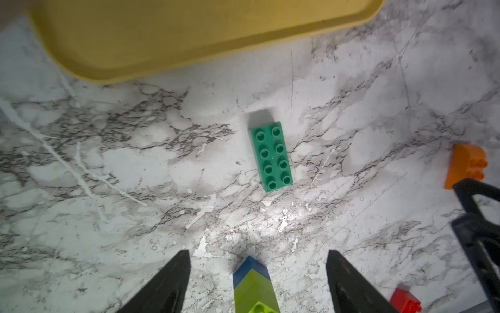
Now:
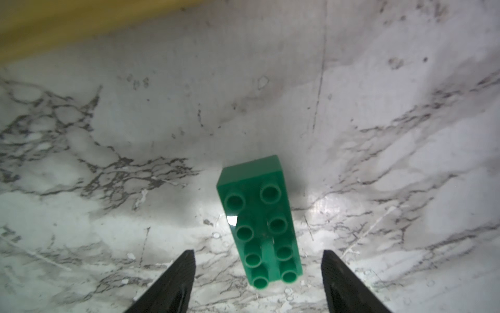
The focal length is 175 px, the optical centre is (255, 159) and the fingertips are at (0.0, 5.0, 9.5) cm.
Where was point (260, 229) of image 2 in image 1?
[270, 155]
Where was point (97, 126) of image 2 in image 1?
[184, 107]
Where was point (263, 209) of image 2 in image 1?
[273, 140]
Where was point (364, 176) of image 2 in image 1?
[317, 132]
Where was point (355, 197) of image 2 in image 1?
[314, 144]
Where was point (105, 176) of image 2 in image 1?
[183, 135]
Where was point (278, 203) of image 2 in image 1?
[280, 136]
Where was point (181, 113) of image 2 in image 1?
[228, 100]
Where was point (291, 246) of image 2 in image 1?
[286, 161]
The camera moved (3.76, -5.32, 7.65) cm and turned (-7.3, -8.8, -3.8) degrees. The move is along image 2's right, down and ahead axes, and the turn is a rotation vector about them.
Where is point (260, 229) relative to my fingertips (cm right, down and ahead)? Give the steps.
Match in image 1: (270, 155)
Lens distortion: small
Without the rotation = (270, 155) rotated by (7.3, 8.8, 3.8) degrees = (299, 134)
Shift in y = 134 − 229 = -95 px
Pixels from centre = 134 − 159 = -25 px
Depth = (focal length × move down − pixels from centre × move ahead) / shift = (175 × (-5.32) − (-25) × 7.65) / (-95) = (-931 − (-191.25)) / (-95) = -739.75 / (-95) = 7.8 cm
Right of the camera ≈ 0.2 cm
Down from the camera ≈ 2.9 cm
Offset = (right, down, depth) − fingertips = (0.2, 2.9, 7.8) − (0.0, 5.0, 9.5) = (0.2, -2.1, -1.7) cm
Is that point where the fingertips would close? no
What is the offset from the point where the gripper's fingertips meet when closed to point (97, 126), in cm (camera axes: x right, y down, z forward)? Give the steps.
Match in image 1: (184, 107)
Lens distortion: small
Without the rotation = (184, 107) rotated by (7.3, 8.8, 3.8) degrees = (215, 81)
Shift in x = 215 − 97 = 118 px
Pixels from centre = 215 − 255 = -40 px
Depth = (focal length × move right − pixels from centre × move ahead) / shift = (175 × 3.76 − (-40) × 7.65) / 118 = (658 − (-306)) / 118 = 964 / 118 = 8.2 cm
Right of the camera = (x − centre x) × depth / focal length = (97 − 255) × 8.2 / 175 = -7.4 cm
Down from the camera = (y − centre y) × depth / focal length = (126 − 159) × 8.2 / 175 = -1.5 cm
Offset = (right, down, depth) − fingertips = (-7.4, -1.5, 8.2) − (0.0, 5.0, 9.5) = (-7.4, -6.5, -1.3) cm
Is that point where the fingertips would close? no
